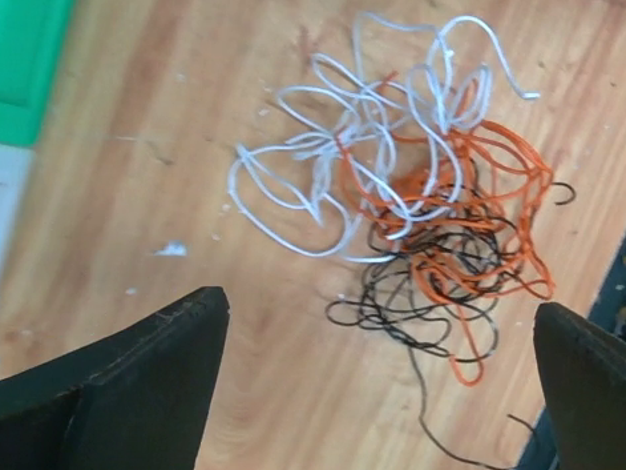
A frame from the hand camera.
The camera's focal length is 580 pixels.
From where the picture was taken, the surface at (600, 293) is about 12.6 inches away.
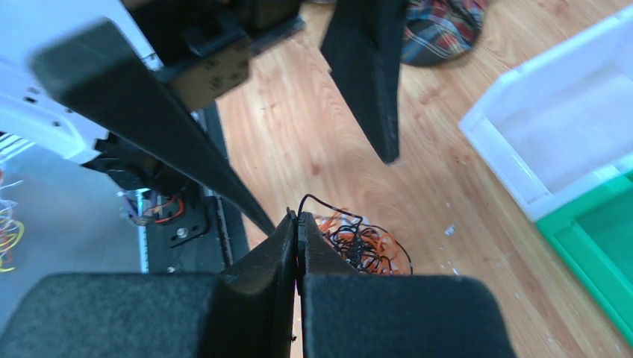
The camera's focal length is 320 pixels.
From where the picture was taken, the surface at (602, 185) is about 9.4 inches away.
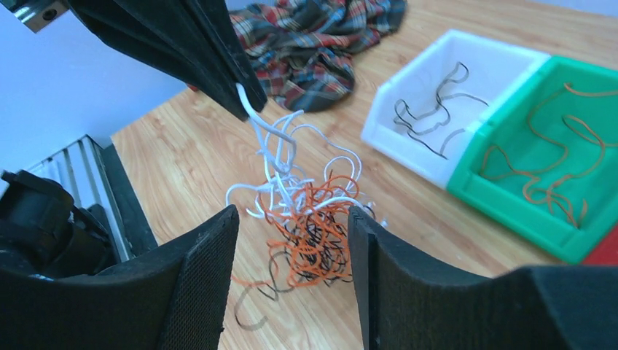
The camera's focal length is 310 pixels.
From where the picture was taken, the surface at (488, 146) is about 12.2 inches away.
